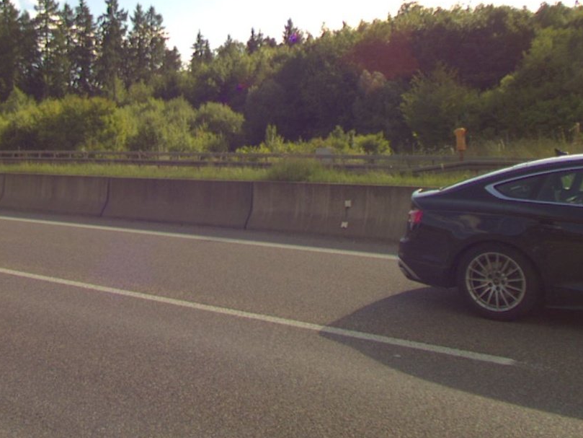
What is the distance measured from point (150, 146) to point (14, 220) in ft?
101

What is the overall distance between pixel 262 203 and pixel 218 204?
93 centimetres

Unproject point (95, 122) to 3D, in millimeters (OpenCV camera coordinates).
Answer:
(-13587, -6390, 48176)

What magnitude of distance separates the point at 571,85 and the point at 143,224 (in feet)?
115

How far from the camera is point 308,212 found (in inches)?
462

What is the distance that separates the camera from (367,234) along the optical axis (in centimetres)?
687

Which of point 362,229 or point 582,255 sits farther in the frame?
point 362,229

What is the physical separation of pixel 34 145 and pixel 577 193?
151ft

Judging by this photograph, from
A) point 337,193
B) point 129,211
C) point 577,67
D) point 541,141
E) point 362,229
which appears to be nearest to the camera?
point 362,229

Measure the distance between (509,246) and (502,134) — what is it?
36.8m

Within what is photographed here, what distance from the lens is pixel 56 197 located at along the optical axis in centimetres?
1492

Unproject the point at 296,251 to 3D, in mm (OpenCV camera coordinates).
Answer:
(34, 422, 10112)

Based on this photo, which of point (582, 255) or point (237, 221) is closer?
point (582, 255)

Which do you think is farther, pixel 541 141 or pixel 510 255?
pixel 541 141

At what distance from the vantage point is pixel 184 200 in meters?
13.1

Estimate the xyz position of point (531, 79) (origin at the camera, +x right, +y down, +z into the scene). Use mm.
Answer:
(13874, -8074, 44653)

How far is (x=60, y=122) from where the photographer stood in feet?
159

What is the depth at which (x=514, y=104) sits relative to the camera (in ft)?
140

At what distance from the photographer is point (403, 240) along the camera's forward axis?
6757 millimetres

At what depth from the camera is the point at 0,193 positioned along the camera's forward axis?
52.4 feet

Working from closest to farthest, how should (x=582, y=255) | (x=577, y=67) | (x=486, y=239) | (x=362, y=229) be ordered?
(x=582, y=255) < (x=486, y=239) < (x=362, y=229) < (x=577, y=67)

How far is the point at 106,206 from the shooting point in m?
14.1

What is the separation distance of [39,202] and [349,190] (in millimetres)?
7364
